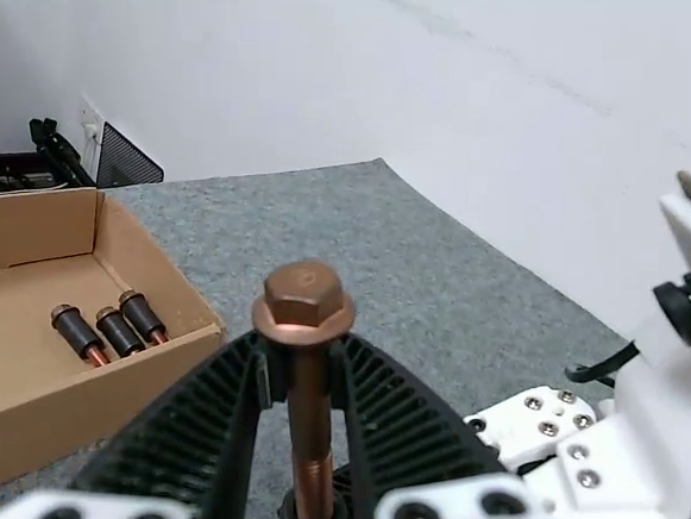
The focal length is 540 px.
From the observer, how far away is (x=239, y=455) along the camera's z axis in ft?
0.326

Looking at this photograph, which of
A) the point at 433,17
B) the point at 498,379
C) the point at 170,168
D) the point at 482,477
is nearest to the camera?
the point at 482,477

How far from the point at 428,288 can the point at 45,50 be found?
49.52 inches

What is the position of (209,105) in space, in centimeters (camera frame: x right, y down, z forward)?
(-26.8, -30.5, 104.9)

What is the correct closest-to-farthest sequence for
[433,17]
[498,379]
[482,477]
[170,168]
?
[482,477]
[498,379]
[433,17]
[170,168]

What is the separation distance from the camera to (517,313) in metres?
0.636

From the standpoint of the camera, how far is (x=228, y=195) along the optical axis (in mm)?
734

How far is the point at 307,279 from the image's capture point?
0.389 ft

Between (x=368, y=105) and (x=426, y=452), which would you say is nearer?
(x=426, y=452)

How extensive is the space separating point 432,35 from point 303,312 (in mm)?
668

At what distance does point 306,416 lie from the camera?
0.131 meters

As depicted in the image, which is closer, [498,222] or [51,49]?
[498,222]

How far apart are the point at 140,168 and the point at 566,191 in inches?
38.27

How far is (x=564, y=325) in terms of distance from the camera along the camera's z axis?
637 mm

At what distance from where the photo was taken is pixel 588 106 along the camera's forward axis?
23.98 inches

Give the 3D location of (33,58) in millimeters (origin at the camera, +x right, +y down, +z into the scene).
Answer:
(-798, -513, 1335)

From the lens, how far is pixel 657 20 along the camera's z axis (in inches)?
21.31

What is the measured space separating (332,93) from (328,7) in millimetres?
121

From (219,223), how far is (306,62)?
0.337 metres

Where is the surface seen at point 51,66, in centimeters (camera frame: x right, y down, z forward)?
(-77.2, -50.8, 137.5)

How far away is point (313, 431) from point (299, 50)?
0.810 metres

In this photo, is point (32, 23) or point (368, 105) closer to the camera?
point (368, 105)

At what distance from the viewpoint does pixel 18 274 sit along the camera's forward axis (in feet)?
1.502
